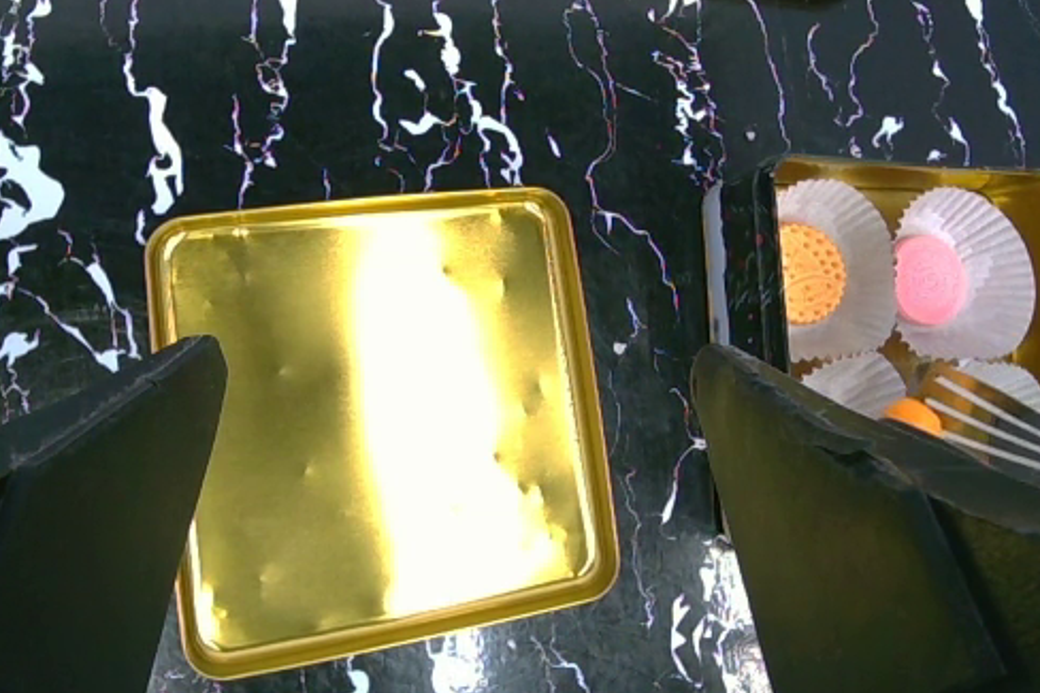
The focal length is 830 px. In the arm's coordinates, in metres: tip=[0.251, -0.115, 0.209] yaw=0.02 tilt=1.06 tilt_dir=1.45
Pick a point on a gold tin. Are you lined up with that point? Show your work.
Gold tin: at (408, 487)
Spot straight below the gripper: (344, 386)
Error right in the picture ≈ 0.027 m
Error up in the picture ≈ -0.041 m
Picture right, in the arm's axes = (cos(yaw), sin(yaw)) = (cos(0.02), sin(0.02)) = (1.000, 0.020)
Picture up, in the arm's axes = (-sin(yaw), cos(yaw)) = (-0.020, 1.000)
Move = error right × picture right + error up × picture up = 0.027 × (1.000, 0.020) + (-0.041) × (-0.020, 1.000) = (0.028, -0.040) m
Goal = tip + move = (0.251, -0.115) + (0.028, -0.040) = (0.279, -0.155) m
Distance to move = √(0.028² + (-0.040)²) = 0.049 m
Lined up (within 0.02 m)? 0.049 ≥ 0.02, so no
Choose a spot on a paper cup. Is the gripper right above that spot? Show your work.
Paper cup: at (989, 327)
Spot straight below the gripper: (344, 386)
Error right in the picture ≈ 0.307 m
Error up in the picture ≈ 0.032 m
Picture right, in the arm's axes = (cos(yaw), sin(yaw)) = (cos(0.02), sin(0.02)) = (1.000, 0.020)
Picture up, in the arm's axes = (-sin(yaw), cos(yaw)) = (-0.020, 1.000)
Move = error right × picture right + error up × picture up = 0.307 × (1.000, 0.020) + 0.032 × (-0.020, 1.000) = (0.306, 0.038) m
Goal = tip + move = (0.251, -0.115) + (0.306, 0.038) = (0.557, -0.077) m
Distance to move = √(0.306² + 0.038²) = 0.308 m
Lined up (within 0.02 m)? 0.308 ≥ 0.02, so no
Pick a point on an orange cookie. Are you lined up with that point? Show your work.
Orange cookie: at (815, 267)
Spot straight below the gripper: (344, 386)
Error right in the picture ≈ 0.212 m
Error up in the picture ≈ 0.057 m
Picture right, in the arm's axes = (cos(yaw), sin(yaw)) = (cos(0.02), sin(0.02)) = (1.000, 0.020)
Picture up, in the arm's axes = (-sin(yaw), cos(yaw)) = (-0.020, 1.000)
Move = error right × picture right + error up × picture up = 0.212 × (1.000, 0.020) + 0.057 × (-0.020, 1.000) = (0.211, 0.061) m
Goal = tip + move = (0.251, -0.115) + (0.211, 0.061) = (0.462, -0.054) m
Distance to move = √(0.211² + 0.061²) = 0.220 m
Lined up (within 0.02 m)? 0.220 ≥ 0.02, so no
